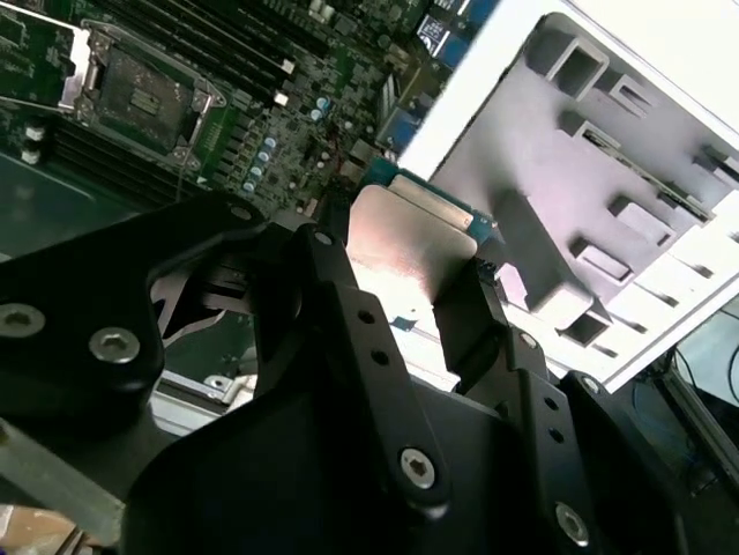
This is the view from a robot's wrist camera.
**Question:** What depth would a depth sensor at the camera report for pixel column 396, row 51 in inches? Digits only.
**Answer:** 10.6

**Question:** What is the direct line distance between the cpu seen at column 410, row 248 and pixel column 679, row 298 in inches? Digits only.
**Answer:** 16.4

**Question:** What's the depth to the cpu seen at column 410, row 248 in inches? Digits only.
**Answer:** 5.9

**Question:** Is pixel column 59, row 50 nearer to the camera than pixel column 704, row 491, or the other way round?
**Answer:** pixel column 59, row 50

**Question:** Of pixel column 307, row 127 and pixel column 679, row 298, which sits deeper in the scene?
**Answer:** pixel column 679, row 298

**Question:** what's the real distance pixel column 704, row 491 to pixel column 396, row 51
Answer in inches. Digits only.
**Answer:** 100.5

**Question:** Range to pixel column 442, row 206 in inches? Digits only.
**Answer:** 5.5

